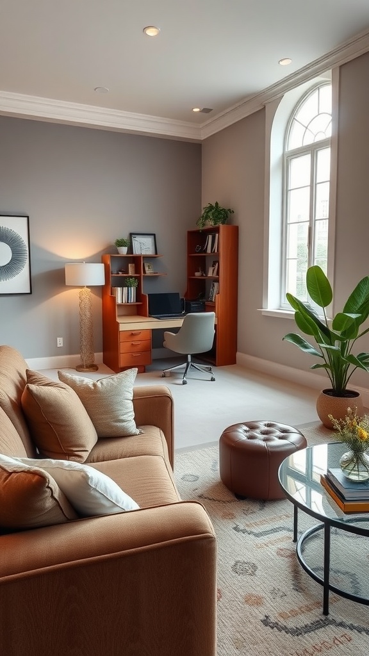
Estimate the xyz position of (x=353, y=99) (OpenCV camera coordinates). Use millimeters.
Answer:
(1460, -1976, 4008)

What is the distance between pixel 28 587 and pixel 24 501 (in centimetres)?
18

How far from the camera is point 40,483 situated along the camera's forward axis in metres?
1.10

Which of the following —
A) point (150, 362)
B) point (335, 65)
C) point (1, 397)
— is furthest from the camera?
point (150, 362)

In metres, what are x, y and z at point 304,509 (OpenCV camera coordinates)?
(0.42, 0.64, 1.62)

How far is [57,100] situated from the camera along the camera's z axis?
5.22 meters

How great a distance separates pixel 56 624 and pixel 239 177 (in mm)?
5359

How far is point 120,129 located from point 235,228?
6.18 feet

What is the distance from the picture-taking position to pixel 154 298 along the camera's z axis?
5812 millimetres

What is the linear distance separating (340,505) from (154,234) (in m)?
5.02

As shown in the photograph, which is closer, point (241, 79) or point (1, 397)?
point (1, 397)

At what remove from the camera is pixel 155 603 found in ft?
3.65

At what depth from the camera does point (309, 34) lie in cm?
378

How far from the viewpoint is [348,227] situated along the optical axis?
163 inches

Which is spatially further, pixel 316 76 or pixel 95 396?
pixel 316 76

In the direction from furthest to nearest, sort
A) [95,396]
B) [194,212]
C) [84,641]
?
[194,212] > [95,396] > [84,641]

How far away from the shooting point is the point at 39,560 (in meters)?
1.04

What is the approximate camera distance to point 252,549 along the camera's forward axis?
204 centimetres

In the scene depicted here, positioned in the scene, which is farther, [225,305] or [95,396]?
[225,305]

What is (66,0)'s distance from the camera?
3.27m

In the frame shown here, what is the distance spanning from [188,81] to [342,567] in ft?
14.8

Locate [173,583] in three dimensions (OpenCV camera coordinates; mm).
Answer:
(-27, 614, 1113)

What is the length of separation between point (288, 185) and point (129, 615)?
15.7 feet
